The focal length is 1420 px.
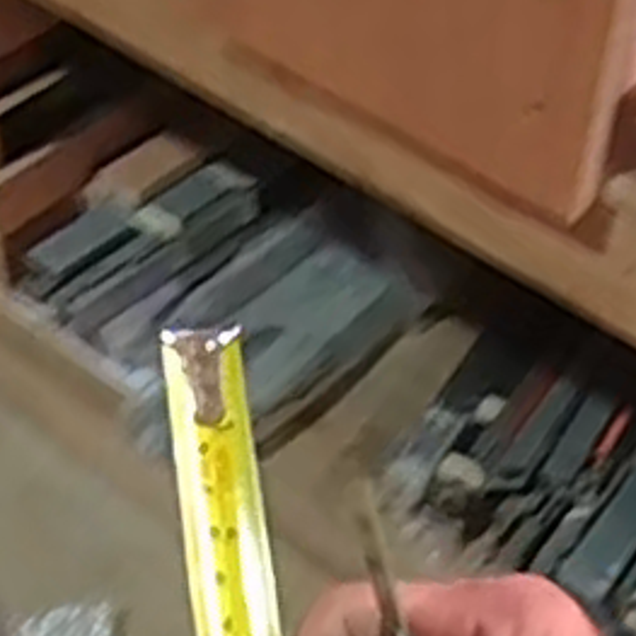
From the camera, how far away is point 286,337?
1.44m

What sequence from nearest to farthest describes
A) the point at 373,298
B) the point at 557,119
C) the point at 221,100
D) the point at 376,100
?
the point at 557,119 < the point at 376,100 < the point at 221,100 < the point at 373,298

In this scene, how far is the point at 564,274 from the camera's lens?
92.5 cm

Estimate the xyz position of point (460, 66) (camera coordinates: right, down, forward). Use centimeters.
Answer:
(8.8, -15.5, 87.0)

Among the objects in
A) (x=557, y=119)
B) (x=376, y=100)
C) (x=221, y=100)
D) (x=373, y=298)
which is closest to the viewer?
(x=557, y=119)

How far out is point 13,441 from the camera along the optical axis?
64.18 inches

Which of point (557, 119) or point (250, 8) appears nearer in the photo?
point (557, 119)

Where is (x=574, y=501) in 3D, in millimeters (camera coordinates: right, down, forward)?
(243, 174, 1335)

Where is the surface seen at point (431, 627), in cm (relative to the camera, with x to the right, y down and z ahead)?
(2.4, 6.4, 29.5)

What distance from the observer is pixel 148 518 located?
4.917 feet

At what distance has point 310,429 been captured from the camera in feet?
4.75

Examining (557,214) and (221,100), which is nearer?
(557,214)

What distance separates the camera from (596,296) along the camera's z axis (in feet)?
3.01

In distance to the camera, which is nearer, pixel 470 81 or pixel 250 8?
pixel 470 81

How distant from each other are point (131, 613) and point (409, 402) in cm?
37.9

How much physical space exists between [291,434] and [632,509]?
0.36 metres

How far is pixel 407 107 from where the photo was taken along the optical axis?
0.92 metres

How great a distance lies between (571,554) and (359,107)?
49.0 cm

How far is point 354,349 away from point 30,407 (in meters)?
0.43

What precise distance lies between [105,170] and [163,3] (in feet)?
1.76

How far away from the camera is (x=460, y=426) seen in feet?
4.59

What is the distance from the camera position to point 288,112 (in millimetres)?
1011

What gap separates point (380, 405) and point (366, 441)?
40 millimetres
